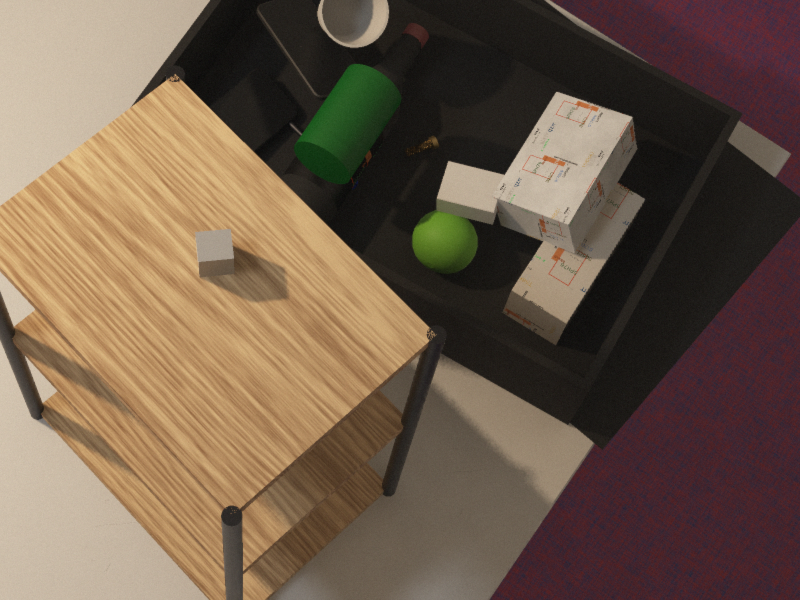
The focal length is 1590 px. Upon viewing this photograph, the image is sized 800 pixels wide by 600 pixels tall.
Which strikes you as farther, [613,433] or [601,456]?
[601,456]

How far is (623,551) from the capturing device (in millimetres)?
2597

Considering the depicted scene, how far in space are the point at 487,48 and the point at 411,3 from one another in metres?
0.113

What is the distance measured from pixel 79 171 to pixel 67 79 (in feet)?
2.025

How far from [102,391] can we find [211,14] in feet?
1.740

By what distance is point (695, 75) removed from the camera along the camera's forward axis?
2947mm

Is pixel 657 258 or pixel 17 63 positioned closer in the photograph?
pixel 657 258

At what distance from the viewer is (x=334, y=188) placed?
6.001 feet

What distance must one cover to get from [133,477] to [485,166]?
22.27 inches

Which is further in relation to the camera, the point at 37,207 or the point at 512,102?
the point at 512,102

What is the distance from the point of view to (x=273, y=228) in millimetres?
1349

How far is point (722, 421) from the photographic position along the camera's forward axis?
2.697 metres

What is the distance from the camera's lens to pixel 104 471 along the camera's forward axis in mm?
1742

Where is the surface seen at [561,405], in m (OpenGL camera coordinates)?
(0.181, -0.118, -1.785)

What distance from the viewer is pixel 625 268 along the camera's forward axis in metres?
1.901

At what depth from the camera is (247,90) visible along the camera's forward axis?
6.254 ft

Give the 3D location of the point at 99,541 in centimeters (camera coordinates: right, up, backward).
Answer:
(-32.6, -26.2, -172.8)
